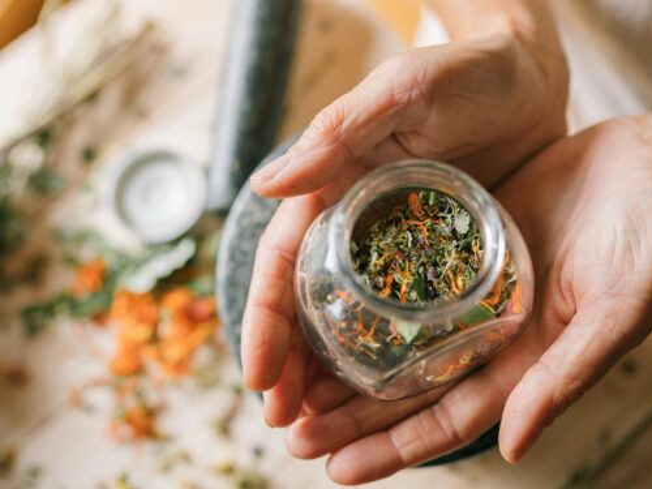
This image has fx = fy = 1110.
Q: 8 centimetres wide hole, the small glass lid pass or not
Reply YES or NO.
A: YES
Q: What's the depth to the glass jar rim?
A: roughly 38.6 centimetres
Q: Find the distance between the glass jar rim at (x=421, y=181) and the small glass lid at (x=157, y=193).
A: roughly 19.6 centimetres
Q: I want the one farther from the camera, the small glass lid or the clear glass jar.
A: the small glass lid
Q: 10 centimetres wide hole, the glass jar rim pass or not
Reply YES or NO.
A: YES
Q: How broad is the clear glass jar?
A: roughly 8.2 centimetres
